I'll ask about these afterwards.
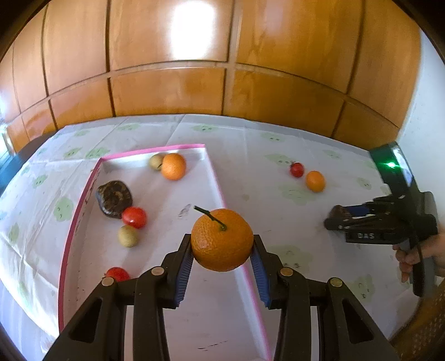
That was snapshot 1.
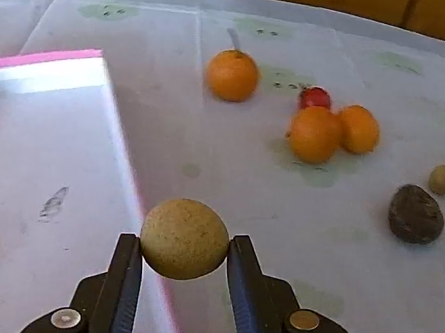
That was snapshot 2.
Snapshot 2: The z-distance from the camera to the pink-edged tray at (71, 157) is 9 inches.
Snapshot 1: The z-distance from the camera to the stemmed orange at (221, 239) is 4 inches.
